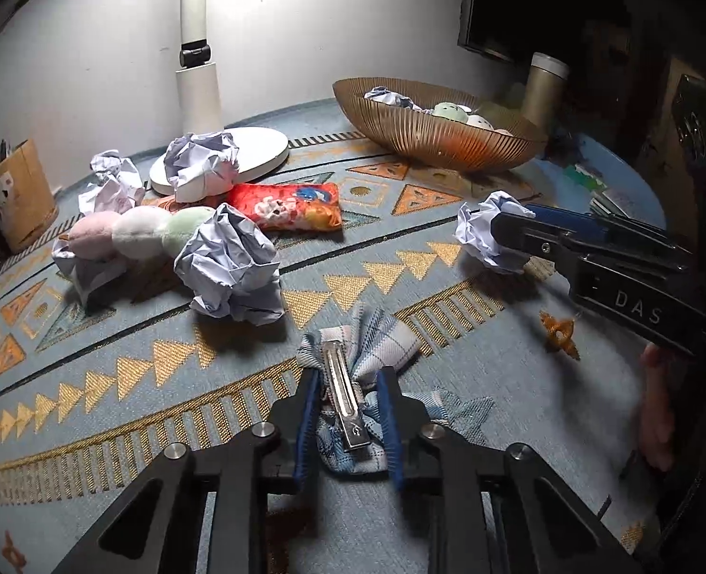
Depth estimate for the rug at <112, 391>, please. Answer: It's about 10.9 centimetres away.
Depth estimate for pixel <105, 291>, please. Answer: It's about 15.3 centimetres away.
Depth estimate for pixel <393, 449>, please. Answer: It's about 7.5 centimetres away.
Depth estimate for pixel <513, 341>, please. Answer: It's about 15.2 centimetres away.
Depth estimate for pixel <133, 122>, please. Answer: It's about 25.6 centimetres away.
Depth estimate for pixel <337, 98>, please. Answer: It's about 27.6 centimetres away.
